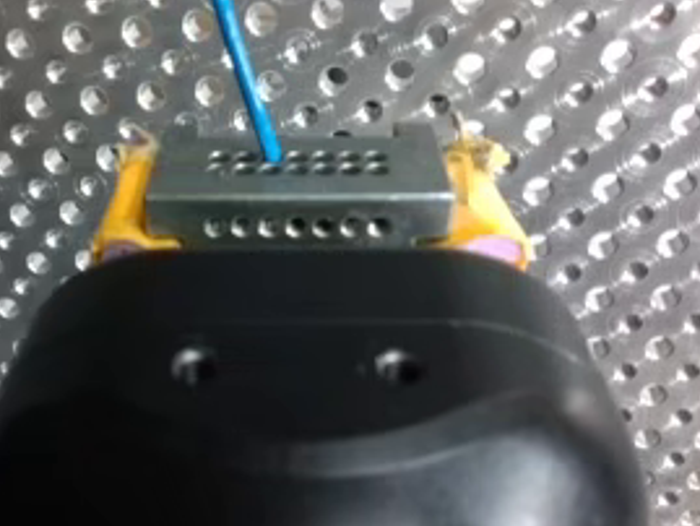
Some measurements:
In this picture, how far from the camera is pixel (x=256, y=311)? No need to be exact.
approximately 8 centimeters
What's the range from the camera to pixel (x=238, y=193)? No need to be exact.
approximately 12 centimeters
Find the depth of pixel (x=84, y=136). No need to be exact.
approximately 26 centimeters
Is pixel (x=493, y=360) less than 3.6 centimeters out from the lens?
no
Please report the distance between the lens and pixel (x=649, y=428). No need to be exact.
approximately 30 centimeters
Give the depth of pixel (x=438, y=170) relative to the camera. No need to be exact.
approximately 13 centimeters
